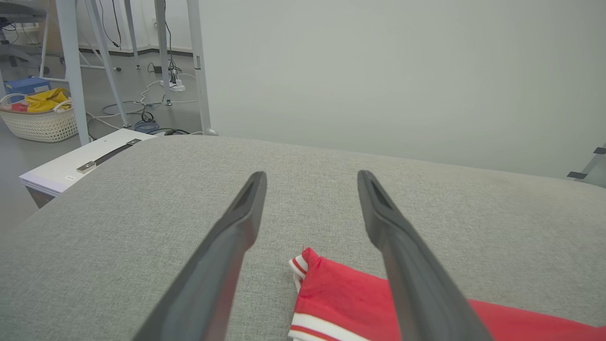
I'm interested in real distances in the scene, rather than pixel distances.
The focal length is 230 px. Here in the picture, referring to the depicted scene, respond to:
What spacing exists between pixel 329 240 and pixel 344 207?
0.060 m

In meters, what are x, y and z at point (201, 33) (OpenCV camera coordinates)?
(-0.261, -0.331, 0.586)

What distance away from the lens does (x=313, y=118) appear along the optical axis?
67.6cm

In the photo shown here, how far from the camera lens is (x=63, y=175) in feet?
1.928

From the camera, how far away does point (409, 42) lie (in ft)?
1.781

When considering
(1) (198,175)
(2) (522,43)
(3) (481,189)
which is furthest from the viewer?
(2) (522,43)

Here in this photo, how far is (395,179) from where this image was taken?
0.379 metres

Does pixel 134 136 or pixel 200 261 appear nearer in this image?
pixel 200 261

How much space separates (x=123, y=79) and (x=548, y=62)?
2.564 meters

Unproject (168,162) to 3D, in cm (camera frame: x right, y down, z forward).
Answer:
(-21.6, 0.2, 36.7)

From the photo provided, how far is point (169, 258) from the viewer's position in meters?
0.226

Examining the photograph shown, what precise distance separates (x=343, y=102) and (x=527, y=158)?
0.585 m

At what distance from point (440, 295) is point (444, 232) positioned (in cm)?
27.8

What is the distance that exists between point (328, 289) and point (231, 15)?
24.46 inches

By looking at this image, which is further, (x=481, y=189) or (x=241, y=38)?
(x=241, y=38)

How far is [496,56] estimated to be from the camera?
53.6 cm

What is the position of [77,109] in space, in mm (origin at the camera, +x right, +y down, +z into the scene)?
(-888, -205, 870)

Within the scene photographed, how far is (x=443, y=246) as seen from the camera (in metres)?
0.267

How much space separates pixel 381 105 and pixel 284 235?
1.644 ft

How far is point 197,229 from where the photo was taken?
0.847ft

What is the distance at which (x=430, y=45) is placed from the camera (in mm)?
540

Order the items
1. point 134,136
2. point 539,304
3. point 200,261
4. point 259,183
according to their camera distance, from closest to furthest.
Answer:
point 200,261, point 259,183, point 539,304, point 134,136

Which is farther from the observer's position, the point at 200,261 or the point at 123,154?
the point at 123,154
